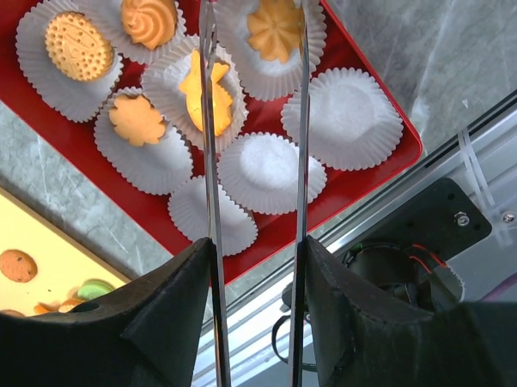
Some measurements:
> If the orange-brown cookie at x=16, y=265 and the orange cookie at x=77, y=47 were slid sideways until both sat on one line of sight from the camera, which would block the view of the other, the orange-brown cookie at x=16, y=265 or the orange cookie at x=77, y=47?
the orange cookie
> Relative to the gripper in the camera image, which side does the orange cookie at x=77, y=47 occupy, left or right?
left
